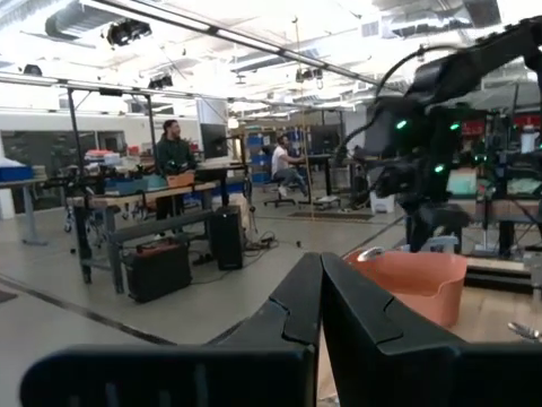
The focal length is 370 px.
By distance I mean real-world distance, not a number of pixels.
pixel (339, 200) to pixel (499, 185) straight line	13.1 ft.
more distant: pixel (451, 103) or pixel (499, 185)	Pixel (499, 185).
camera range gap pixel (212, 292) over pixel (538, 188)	4.9 ft.
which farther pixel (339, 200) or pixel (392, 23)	Pixel (339, 200).
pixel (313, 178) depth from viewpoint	19.6 ft.
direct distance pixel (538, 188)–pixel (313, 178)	14.3 ft.
